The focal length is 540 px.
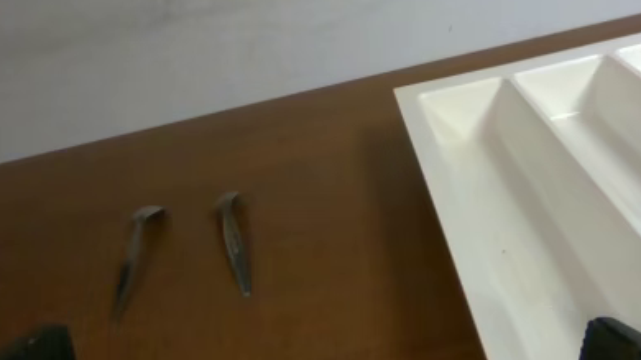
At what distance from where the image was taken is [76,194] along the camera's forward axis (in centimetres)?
54.5

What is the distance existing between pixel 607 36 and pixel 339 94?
293 millimetres

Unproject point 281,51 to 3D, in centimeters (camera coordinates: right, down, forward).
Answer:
(-4.3, -14.3, 59.4)

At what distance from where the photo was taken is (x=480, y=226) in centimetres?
36.4

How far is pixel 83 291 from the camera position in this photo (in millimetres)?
407

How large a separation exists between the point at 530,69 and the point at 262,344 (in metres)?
0.297

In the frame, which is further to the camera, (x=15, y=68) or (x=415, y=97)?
(x=15, y=68)

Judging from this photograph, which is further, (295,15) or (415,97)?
(295,15)

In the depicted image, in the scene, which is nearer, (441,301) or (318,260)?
(441,301)

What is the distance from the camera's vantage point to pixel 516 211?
36.8cm

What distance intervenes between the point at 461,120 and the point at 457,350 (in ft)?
0.706

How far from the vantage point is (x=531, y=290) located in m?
0.310

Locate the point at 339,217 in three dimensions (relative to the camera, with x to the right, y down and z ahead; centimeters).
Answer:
(1.5, 2.9, 40.8)

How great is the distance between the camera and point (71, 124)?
0.629m

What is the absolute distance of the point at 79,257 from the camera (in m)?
0.449

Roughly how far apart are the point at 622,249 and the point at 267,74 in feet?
1.403

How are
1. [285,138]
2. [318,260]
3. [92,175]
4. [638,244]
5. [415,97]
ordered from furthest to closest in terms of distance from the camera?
[92,175]
[285,138]
[415,97]
[318,260]
[638,244]

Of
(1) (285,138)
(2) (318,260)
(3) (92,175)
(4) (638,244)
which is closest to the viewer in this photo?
(4) (638,244)

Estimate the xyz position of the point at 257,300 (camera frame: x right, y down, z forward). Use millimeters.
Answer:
(-42, 79, 357)

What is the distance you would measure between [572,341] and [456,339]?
6.0cm

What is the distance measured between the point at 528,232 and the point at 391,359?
0.425 ft

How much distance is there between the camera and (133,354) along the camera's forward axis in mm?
343

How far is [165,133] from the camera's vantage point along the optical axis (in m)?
0.616
